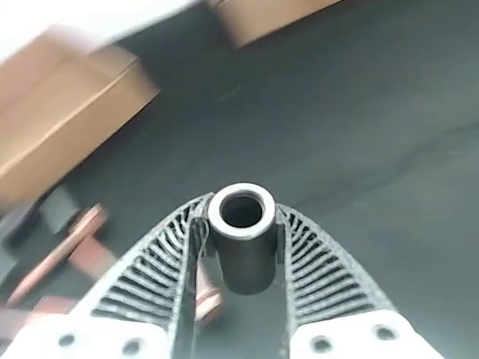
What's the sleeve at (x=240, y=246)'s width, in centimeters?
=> Somewhere near 2.0 cm.
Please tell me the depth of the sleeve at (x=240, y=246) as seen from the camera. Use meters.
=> Looks like 0.114 m.
